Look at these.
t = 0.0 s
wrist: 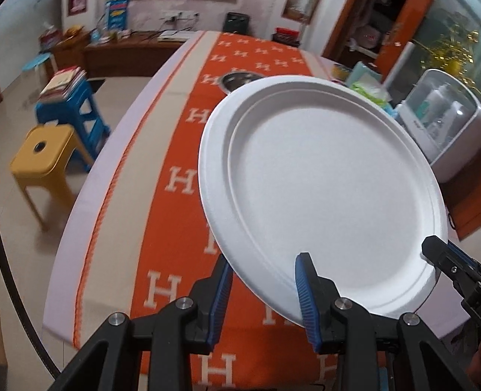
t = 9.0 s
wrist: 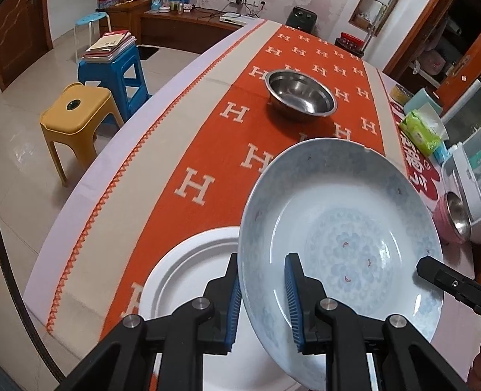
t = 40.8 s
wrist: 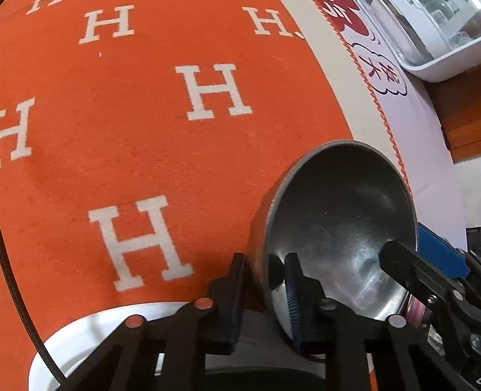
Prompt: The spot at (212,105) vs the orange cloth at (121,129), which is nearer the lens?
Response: orange cloth at (121,129)

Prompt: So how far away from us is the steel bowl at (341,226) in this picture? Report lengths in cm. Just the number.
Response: 12.9

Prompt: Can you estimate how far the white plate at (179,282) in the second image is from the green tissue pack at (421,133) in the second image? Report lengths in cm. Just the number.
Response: 67.2

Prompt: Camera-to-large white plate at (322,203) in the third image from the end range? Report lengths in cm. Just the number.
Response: 15.9

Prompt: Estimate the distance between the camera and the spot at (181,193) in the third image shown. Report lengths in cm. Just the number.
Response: 12.4

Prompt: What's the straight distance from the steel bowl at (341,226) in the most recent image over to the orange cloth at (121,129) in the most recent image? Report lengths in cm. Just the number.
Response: 14.3

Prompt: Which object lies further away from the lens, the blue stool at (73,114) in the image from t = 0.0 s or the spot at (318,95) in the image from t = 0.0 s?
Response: blue stool at (73,114) in the image from t = 0.0 s

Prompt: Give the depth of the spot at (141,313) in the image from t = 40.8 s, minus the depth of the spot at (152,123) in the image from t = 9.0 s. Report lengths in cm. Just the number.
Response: -26.2

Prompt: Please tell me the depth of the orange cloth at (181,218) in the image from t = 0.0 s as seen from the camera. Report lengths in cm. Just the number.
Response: 32.0

